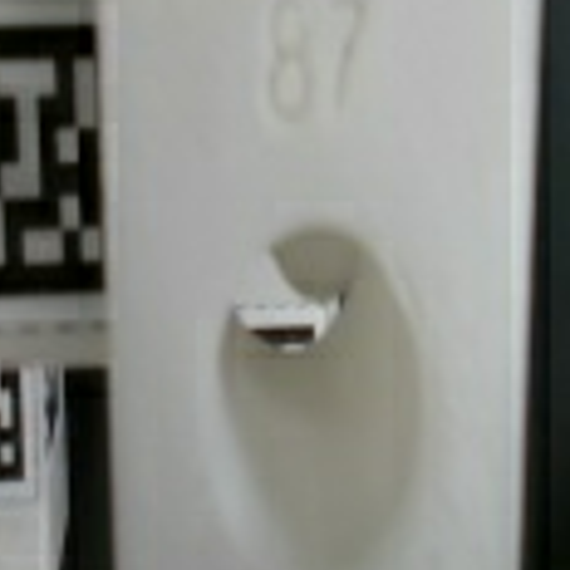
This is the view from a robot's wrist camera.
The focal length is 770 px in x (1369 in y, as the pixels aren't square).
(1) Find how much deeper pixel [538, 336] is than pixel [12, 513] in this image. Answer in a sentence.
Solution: That's about 2.8 centimetres.
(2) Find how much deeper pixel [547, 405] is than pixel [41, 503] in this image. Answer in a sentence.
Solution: That's about 3.1 centimetres.
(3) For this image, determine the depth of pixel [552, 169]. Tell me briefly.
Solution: About 20.7 centimetres from the camera.
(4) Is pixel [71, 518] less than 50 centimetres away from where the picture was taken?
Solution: yes
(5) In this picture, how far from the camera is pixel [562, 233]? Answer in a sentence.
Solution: Its depth is about 21.0 centimetres.
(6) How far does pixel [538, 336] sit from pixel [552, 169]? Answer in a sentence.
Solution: My estimate is 2.6 centimetres.
